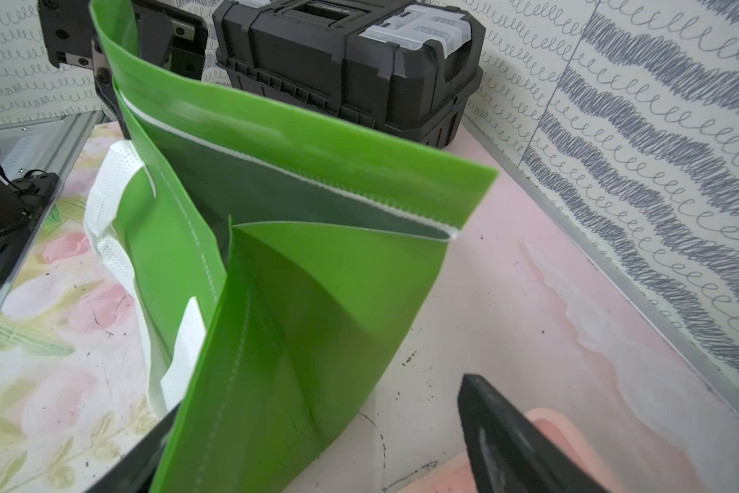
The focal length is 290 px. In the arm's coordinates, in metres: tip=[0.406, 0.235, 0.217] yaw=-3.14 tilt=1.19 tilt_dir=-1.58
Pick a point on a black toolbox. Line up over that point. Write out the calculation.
Black toolbox: at (360, 57)
Spot straight below the gripper: (335, 459)
Error right in the picture ≈ 0.024 m
Error up in the picture ≈ 0.337 m
Picture right, in the arm's axes = (cos(yaw), sin(yaw)) = (cos(-3.14), sin(-3.14)) = (-1.000, -0.002)
Picture up, in the arm's axes = (-sin(yaw), cos(yaw)) = (0.002, -1.000)
Move = error right × picture right + error up × picture up = 0.024 × (-1.000, -0.002) + 0.337 × (0.002, -1.000) = (-0.023, -0.337) m
Target = tip + move = (0.406, 0.235) + (-0.023, -0.337) = (0.383, -0.102) m
Distance to move = √((-0.023)² + (-0.337)²) = 0.338 m
Lined up already (within 0.02 m)? 0.338 ≥ 0.02, so no
